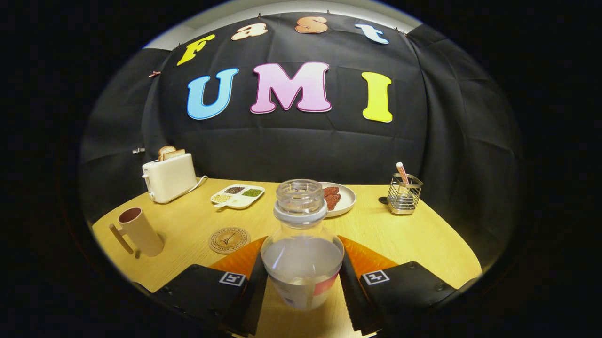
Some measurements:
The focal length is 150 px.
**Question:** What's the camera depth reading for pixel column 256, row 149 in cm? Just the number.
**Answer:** 64.2

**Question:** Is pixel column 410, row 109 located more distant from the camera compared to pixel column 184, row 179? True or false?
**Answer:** true

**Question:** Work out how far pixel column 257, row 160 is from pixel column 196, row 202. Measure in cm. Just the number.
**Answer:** 33.6

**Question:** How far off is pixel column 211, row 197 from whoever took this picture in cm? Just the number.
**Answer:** 43.2

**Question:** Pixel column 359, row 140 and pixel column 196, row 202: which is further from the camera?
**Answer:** pixel column 359, row 140

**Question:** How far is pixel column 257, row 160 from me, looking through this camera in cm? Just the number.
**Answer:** 65.6

